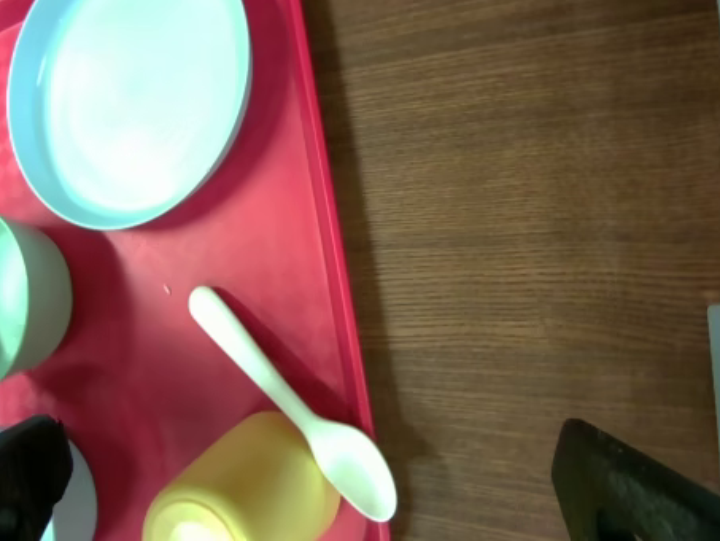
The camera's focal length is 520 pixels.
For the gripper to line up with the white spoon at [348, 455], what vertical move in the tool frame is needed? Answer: Down 12.4 cm.
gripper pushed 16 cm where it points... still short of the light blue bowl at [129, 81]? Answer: Yes.
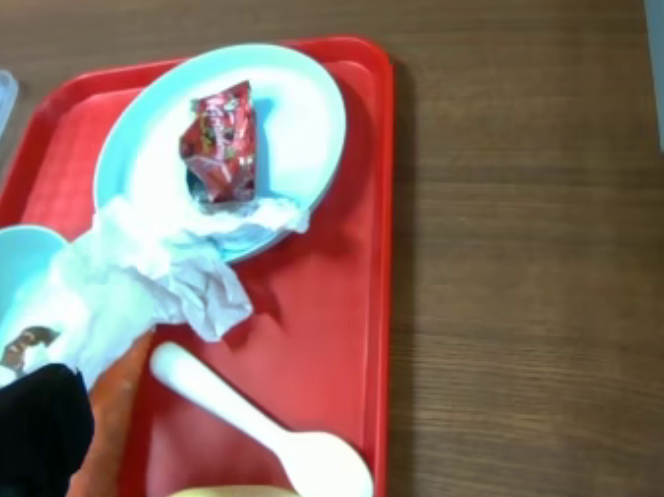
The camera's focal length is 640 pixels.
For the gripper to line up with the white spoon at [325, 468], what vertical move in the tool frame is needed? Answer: Down 19.9 cm.
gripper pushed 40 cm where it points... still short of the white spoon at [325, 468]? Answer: No.
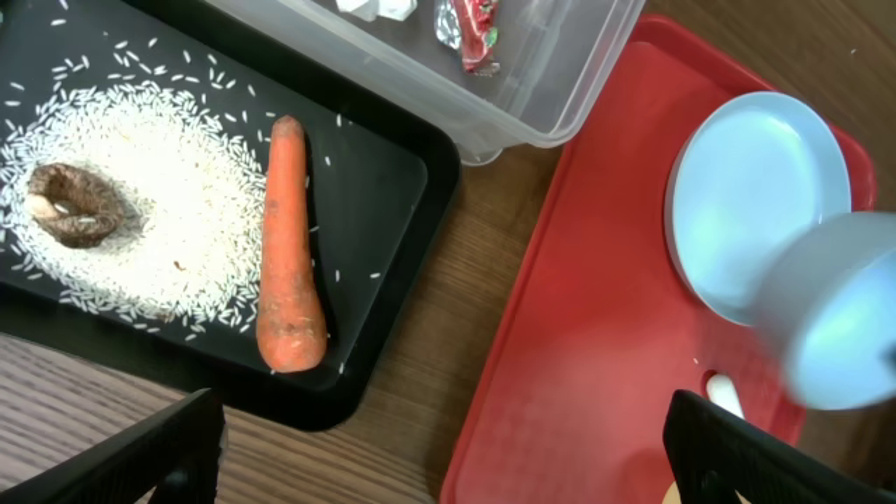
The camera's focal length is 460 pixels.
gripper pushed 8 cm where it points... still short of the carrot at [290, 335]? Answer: Yes.
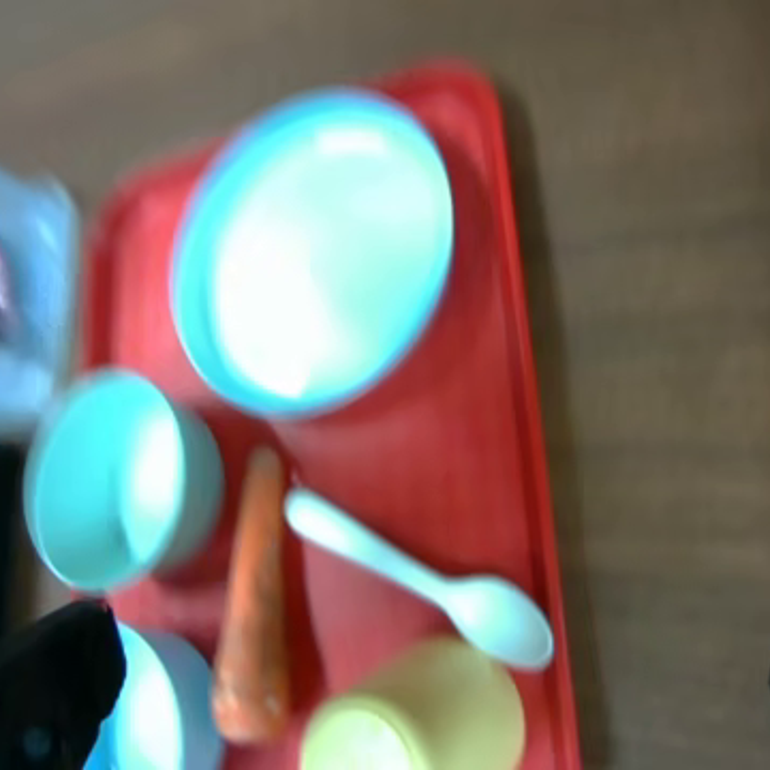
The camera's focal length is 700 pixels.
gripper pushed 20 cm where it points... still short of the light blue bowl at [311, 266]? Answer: Yes.
